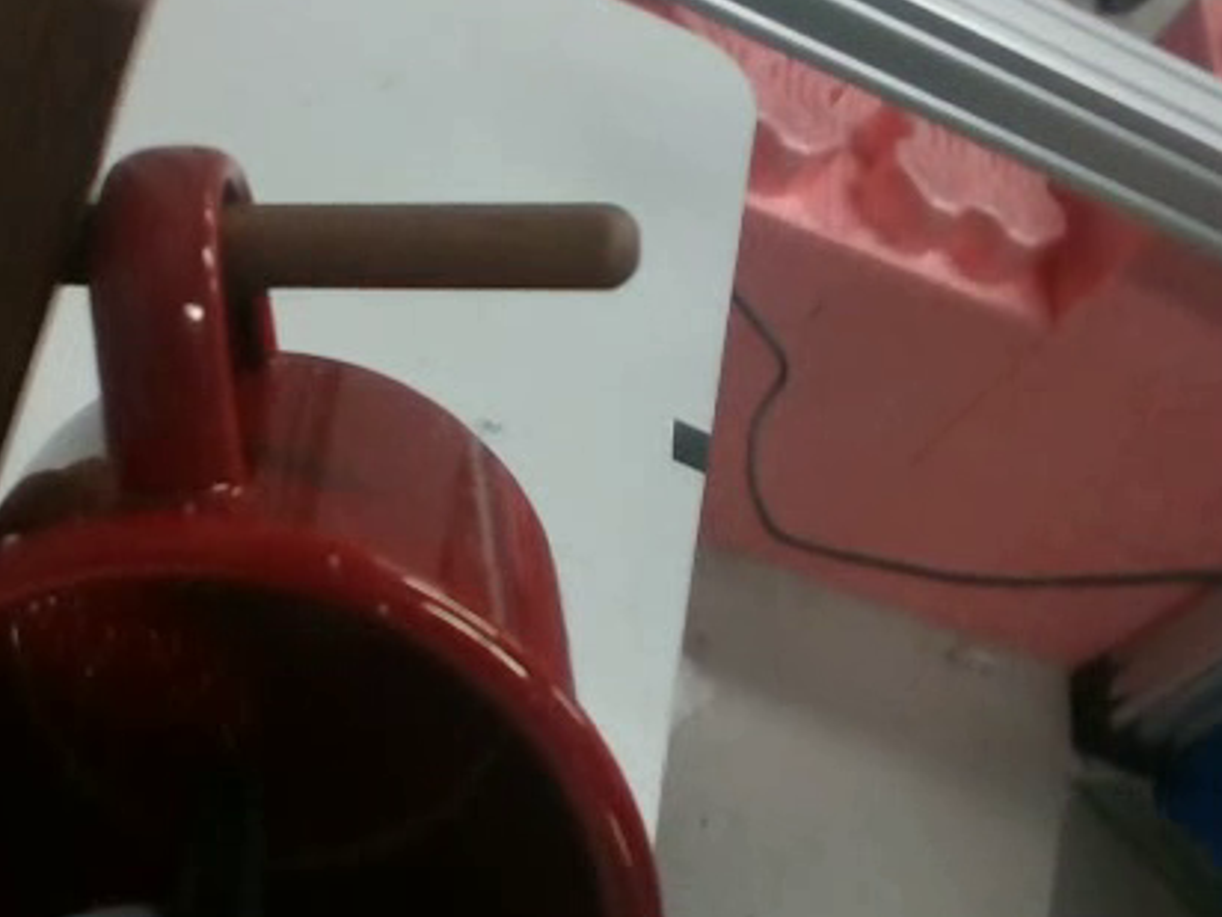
Question: I need the length of the horizontal peg. A rough figure will do.
Answer: Roughly 4 cm.

Question: what is distance of the horizontal peg to the camera
A rough figure will do.
Answer: It's about 19 cm away.

